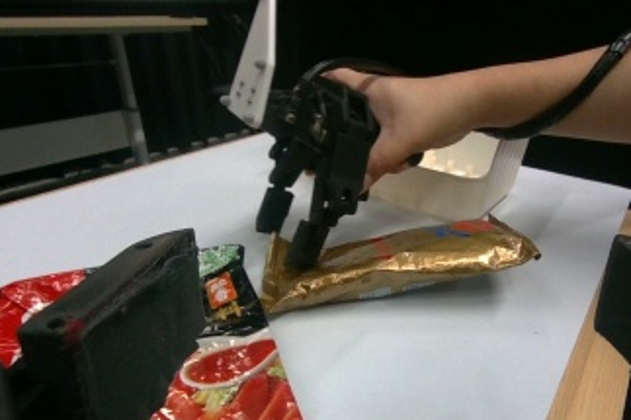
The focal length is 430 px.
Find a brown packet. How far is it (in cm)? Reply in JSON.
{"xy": [376, 268], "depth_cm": 29.5}
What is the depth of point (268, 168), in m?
0.531
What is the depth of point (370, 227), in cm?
40.4
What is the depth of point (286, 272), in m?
0.310
